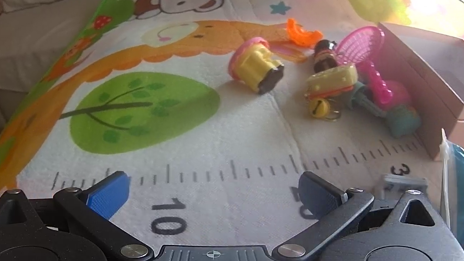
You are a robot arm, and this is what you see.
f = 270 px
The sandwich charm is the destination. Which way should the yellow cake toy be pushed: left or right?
Right.
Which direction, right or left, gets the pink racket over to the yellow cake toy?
Left.
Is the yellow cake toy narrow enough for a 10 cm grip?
Yes.
